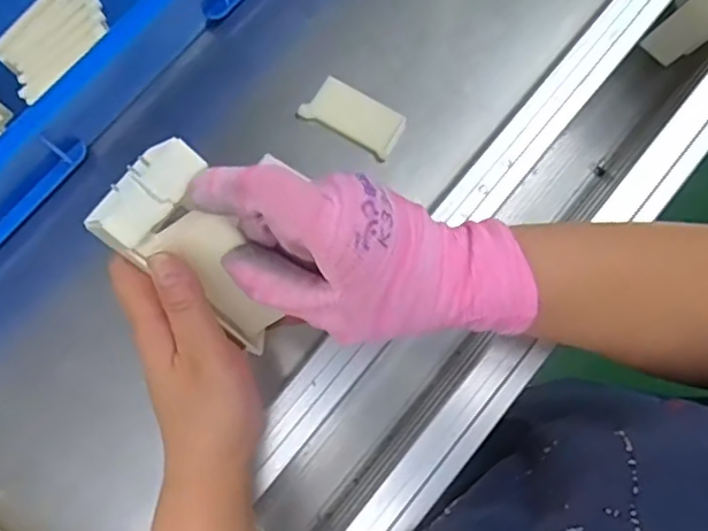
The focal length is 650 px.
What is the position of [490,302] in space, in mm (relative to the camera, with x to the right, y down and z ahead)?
(62, 17, 297)

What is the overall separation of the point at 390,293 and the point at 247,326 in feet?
0.30

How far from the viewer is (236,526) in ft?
0.95

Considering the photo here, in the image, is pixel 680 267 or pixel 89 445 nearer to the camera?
pixel 680 267

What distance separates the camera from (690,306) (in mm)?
307

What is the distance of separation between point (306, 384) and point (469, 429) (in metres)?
0.09

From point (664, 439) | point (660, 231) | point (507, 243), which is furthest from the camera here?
point (660, 231)

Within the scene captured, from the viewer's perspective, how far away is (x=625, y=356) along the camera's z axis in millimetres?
320

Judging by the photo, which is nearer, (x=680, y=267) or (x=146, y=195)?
(x=146, y=195)

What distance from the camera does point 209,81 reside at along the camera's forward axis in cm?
56.2

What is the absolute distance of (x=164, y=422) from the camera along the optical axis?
291mm

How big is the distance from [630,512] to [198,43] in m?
0.49

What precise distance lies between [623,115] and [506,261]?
28.7 centimetres

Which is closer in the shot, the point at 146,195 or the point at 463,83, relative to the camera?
the point at 146,195

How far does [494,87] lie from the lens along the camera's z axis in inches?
21.03

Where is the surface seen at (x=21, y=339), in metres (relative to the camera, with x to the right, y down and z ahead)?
(-0.260, 0.058, 0.508)

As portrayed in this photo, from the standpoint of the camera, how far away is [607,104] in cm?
51.5

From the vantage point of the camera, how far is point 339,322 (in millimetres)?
287

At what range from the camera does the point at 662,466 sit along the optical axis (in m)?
0.24

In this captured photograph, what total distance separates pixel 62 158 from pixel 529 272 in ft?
1.19

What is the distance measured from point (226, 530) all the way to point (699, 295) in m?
0.24

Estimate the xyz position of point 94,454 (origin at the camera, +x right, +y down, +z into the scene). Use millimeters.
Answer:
(-204, 149, 512)

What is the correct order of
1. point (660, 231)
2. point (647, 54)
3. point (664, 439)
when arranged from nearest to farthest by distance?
point (664, 439)
point (660, 231)
point (647, 54)
